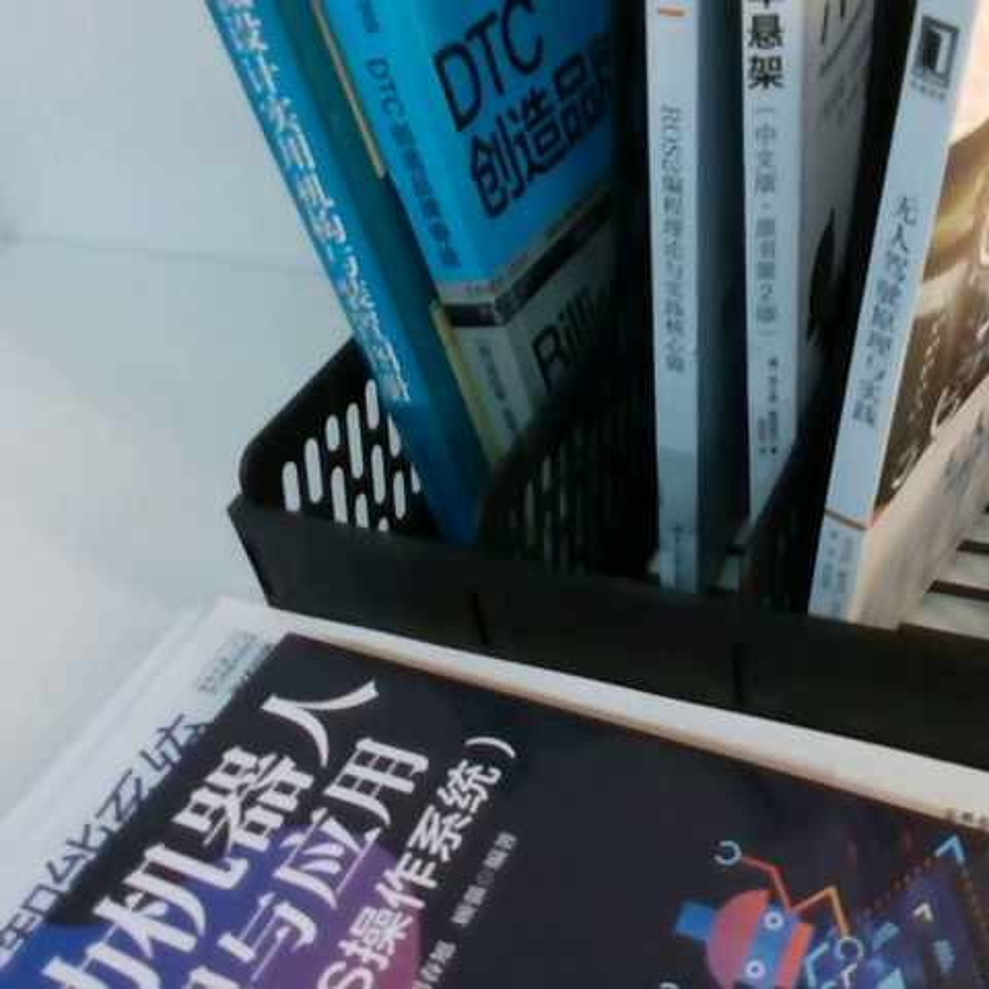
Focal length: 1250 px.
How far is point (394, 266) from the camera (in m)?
0.382
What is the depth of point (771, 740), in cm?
35.1
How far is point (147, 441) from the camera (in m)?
0.575
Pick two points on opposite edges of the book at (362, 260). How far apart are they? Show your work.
Actual span ~ 2.7 cm
Endpoints: (329, 275), (410, 240)
Span in pixels = sqrt((410 - 329)**2 + (275 - 240)**2) = 88 px
